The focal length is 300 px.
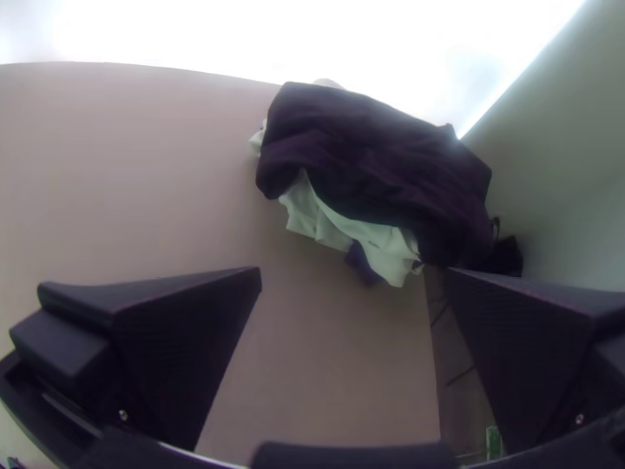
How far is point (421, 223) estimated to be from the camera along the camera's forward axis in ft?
0.929

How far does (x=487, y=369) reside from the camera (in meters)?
0.071

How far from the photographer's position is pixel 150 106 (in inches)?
16.16

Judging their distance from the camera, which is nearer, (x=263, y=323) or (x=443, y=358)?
(x=263, y=323)

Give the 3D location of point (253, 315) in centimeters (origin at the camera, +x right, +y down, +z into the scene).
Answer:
(-6.9, 9.5, 33.6)

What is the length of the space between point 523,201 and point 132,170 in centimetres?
139.6

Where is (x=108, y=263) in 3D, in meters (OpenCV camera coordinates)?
(-0.255, 0.044, 0.306)

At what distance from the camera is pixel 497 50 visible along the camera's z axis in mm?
501

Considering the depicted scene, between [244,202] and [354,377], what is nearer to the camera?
[354,377]

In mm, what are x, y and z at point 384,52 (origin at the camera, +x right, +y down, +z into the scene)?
(152, -409, 569)

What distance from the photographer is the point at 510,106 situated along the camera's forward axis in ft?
2.114

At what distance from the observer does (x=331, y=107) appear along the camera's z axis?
0.333m

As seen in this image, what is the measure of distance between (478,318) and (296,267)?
1.001ft

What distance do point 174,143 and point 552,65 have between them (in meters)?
0.871

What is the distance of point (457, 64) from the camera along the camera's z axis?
563mm

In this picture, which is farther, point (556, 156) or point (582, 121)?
point (556, 156)

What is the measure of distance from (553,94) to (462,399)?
4.567 ft

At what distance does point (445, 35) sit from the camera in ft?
1.635

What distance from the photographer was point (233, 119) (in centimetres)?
44.4

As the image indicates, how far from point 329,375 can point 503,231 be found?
1.436 meters

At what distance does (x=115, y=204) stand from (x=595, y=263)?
5.561 ft

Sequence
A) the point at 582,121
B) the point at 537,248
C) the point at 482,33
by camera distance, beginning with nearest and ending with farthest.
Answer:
the point at 482,33 → the point at 582,121 → the point at 537,248

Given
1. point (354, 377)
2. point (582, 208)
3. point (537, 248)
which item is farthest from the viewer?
point (537, 248)
